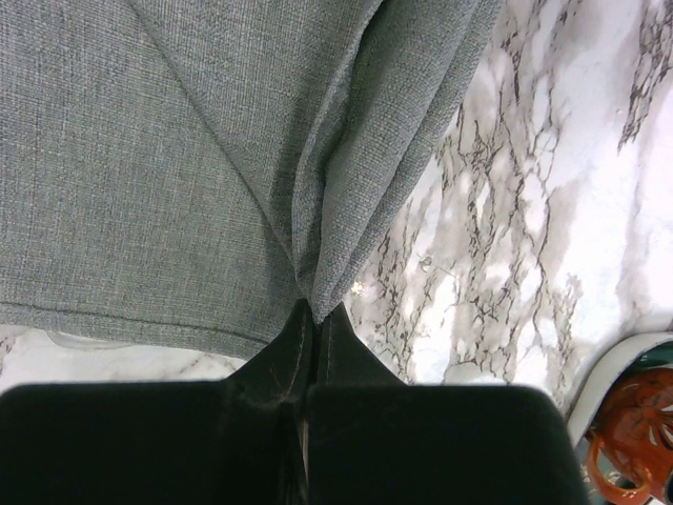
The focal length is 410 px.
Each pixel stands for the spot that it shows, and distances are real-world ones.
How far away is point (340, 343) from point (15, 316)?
0.12 metres

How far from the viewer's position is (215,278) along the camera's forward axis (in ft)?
0.53

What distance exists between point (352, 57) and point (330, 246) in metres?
0.07

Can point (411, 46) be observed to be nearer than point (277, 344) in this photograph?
No

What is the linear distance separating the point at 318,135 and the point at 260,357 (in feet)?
0.27

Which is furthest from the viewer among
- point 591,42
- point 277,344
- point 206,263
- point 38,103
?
point 591,42

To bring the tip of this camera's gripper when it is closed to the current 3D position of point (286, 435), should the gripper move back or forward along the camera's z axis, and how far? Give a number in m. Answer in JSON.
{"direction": "back", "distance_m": 0.095}

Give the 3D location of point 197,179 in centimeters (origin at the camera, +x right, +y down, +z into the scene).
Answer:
(-5.1, -2.7, 14.7)

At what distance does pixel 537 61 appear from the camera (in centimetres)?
17.4

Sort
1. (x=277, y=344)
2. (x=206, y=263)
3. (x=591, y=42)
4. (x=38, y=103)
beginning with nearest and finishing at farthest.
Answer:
(x=277, y=344) → (x=38, y=103) → (x=206, y=263) → (x=591, y=42)

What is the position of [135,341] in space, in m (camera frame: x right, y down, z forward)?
(-0.079, 0.034, 0.159)

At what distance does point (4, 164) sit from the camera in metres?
0.13

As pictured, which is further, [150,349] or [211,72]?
[150,349]

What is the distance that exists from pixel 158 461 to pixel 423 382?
0.22 meters

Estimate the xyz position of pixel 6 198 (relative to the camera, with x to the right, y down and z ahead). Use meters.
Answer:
(-0.106, -0.018, 0.130)

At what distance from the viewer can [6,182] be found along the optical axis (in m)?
0.13

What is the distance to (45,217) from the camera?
13.6cm

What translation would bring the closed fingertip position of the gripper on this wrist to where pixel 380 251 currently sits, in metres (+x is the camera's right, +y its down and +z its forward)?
(0.024, -0.021, 0.039)

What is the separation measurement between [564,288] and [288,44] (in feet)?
0.66

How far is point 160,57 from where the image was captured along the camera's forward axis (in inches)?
5.13

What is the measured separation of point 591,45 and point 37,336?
257 millimetres

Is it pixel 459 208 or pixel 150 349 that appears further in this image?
pixel 459 208

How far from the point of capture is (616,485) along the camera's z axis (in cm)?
25.1

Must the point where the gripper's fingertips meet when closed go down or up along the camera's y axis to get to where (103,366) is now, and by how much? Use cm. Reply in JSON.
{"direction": "down", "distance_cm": 2.6}

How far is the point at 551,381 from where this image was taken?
0.27 m

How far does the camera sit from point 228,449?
0.04 metres

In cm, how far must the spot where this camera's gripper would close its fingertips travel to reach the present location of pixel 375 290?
5.2
